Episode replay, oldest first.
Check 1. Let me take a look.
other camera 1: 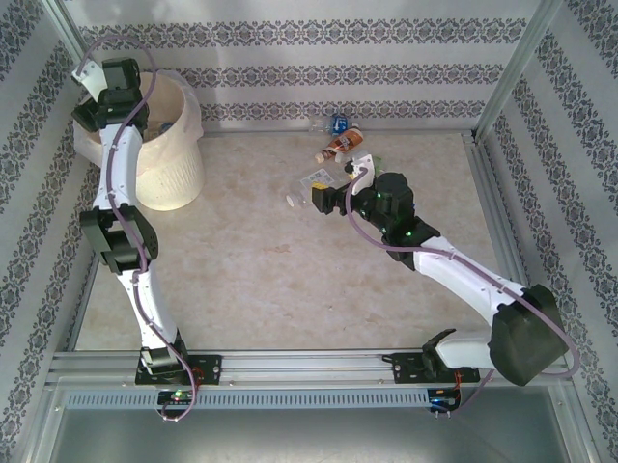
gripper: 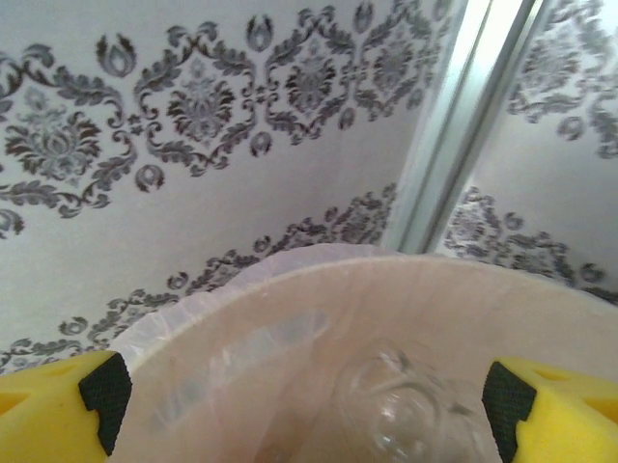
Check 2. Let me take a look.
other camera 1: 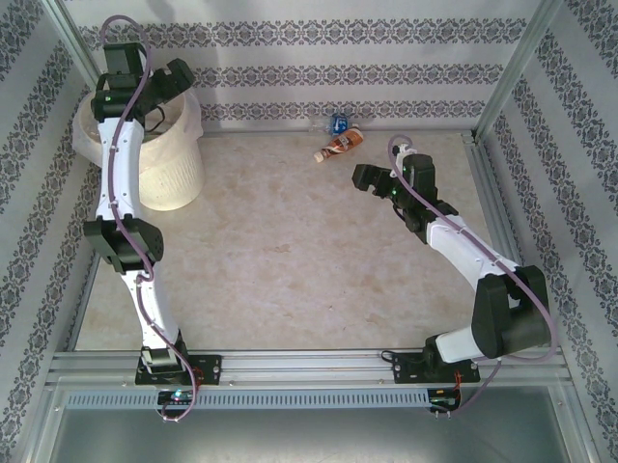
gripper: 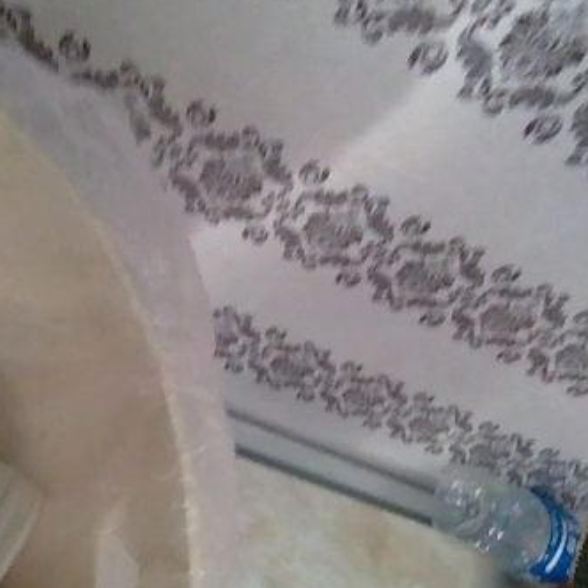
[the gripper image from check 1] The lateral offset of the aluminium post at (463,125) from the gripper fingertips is 4.3 inches right.
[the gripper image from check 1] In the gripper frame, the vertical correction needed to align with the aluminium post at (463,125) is 1.0 inches up.
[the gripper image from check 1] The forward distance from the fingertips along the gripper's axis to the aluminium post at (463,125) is 7.9 inches.
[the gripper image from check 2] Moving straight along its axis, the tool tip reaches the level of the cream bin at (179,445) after 2.2 inches.
